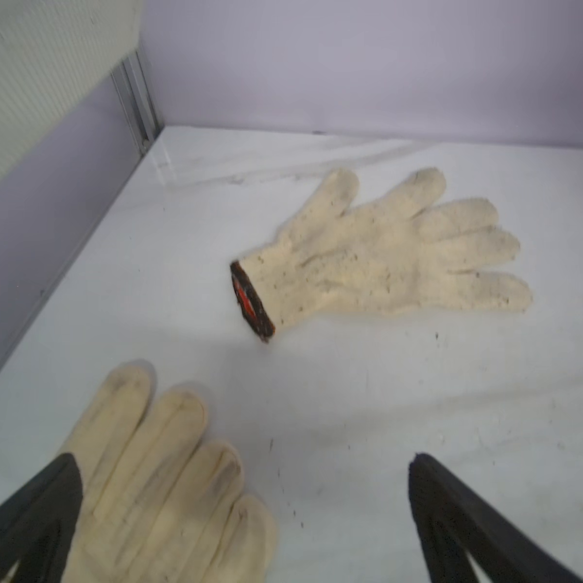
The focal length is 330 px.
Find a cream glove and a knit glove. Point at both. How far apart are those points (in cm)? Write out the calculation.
Cream glove: pixel (163, 479), depth ≈ 18.3 cm
Knit glove: pixel (385, 252), depth ≈ 25.5 cm
Offset in the image plane ≈ 19.9 cm
Depth offset = 25.5 − 18.3 = 7.2 cm
Distance = √(offset in the image plane² + depth offset²) = √(19.9² + 7.2²) = 21.2 cm
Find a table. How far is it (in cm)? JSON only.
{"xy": [446, 403], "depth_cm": 19.7}
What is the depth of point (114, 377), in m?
0.22
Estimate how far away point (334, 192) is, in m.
0.30
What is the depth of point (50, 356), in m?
0.25
